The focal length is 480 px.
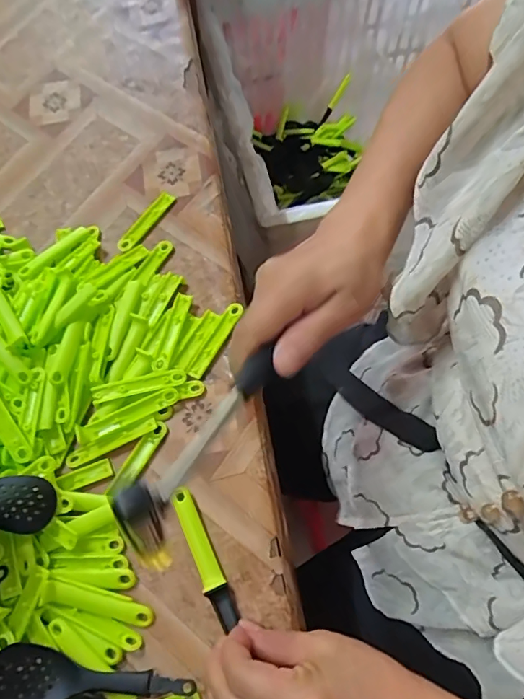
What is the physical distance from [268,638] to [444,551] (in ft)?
0.506

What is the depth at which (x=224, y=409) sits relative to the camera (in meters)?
0.383

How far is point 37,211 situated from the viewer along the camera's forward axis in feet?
1.591

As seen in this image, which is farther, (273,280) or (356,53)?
(356,53)

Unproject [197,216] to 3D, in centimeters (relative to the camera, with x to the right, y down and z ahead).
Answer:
(-6.3, -12.3, 47.2)

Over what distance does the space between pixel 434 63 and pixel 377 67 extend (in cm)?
99.2

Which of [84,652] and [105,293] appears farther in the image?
[105,293]

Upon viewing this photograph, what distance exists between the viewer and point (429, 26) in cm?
124.1

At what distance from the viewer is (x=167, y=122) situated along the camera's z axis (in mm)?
535

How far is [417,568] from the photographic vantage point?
36.5 cm

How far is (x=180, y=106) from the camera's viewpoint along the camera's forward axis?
540mm

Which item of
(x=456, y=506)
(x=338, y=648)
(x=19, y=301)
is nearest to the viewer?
(x=338, y=648)

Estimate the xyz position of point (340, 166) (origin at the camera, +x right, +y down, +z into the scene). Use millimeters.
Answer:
(199, -461, 1318)

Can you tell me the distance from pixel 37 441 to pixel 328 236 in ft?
0.857

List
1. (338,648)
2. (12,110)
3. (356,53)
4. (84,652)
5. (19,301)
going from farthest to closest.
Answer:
(356,53) > (12,110) > (19,301) > (84,652) > (338,648)

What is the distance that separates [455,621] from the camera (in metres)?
0.350

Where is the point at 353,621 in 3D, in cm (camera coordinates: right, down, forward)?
(9.6, 28.6, 46.7)

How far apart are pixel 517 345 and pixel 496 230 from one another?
0.062 m

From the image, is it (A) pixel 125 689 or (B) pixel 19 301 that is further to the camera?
(B) pixel 19 301

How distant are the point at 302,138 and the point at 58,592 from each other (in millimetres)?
1206

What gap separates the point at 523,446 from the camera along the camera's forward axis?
228mm

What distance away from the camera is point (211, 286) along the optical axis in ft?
1.438

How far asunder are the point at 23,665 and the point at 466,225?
372 mm
